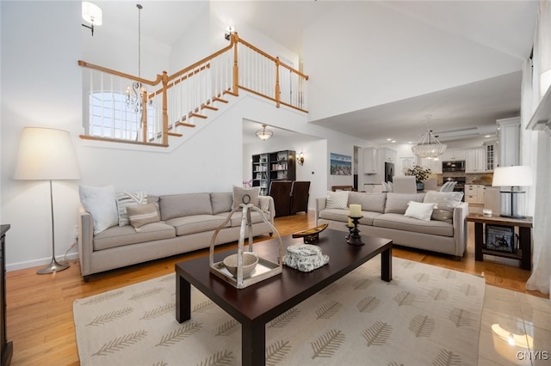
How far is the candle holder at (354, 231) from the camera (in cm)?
205.3
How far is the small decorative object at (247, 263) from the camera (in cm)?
138.3
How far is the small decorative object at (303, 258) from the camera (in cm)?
149.0
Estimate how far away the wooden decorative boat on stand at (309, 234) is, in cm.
207.8
